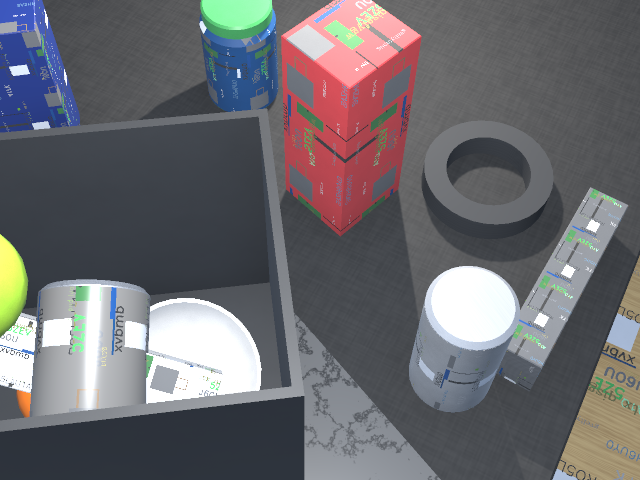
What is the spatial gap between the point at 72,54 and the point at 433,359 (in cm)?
50.3

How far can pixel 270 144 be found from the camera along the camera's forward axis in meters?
0.560

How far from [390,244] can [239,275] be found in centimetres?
13.9

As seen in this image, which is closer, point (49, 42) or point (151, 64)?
point (49, 42)

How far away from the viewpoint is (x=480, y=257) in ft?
2.547

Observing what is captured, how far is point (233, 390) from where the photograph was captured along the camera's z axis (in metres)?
0.670

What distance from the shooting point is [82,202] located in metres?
0.625

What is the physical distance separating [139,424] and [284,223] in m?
0.344

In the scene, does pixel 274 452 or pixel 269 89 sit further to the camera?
pixel 269 89

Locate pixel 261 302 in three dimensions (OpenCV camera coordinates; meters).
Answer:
(-0.049, 0.052, 0.745)

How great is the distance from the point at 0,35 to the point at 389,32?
29.6 cm

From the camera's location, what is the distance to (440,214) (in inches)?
31.10

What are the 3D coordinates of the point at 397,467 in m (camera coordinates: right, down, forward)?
(0.059, 0.173, 0.675)

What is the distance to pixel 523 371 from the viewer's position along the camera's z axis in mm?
690

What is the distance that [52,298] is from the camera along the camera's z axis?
0.571 meters

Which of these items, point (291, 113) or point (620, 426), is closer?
point (291, 113)

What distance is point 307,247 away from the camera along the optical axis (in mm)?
779

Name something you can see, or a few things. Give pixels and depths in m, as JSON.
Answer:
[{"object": "box", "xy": [560, 287], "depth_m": 0.708}, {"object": "jar", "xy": [240, 53], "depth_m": 0.782}]
